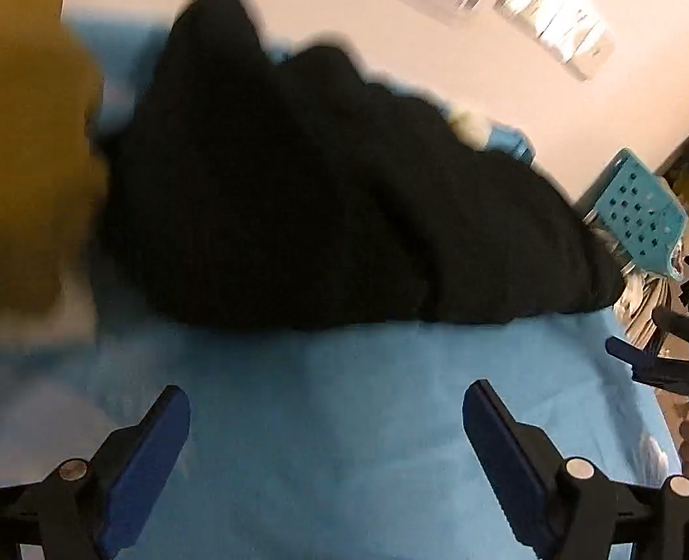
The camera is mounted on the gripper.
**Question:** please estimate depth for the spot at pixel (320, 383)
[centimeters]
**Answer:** It's roughly 19.2 cm from the lens.

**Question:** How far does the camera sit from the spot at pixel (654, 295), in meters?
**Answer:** Roughly 0.887 m from the viewpoint.

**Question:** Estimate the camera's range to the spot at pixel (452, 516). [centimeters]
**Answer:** It's about 17.8 cm away.

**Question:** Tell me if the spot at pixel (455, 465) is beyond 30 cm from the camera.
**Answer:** No

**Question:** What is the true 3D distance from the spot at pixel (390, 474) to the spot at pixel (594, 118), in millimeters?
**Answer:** I'd say 703 mm.

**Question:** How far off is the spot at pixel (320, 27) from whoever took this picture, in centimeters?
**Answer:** Its depth is about 31.3 cm.

